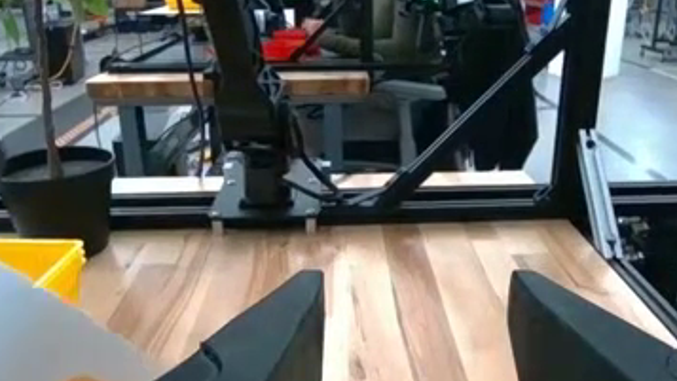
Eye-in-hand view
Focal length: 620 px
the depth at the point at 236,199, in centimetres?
75.0 cm.
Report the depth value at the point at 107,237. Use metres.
0.693 m.
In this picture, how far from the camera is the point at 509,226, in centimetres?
71.6 cm.
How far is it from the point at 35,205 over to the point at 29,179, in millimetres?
42 mm.
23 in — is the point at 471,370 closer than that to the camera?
Yes.
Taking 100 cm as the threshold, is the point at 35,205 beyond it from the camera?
No.
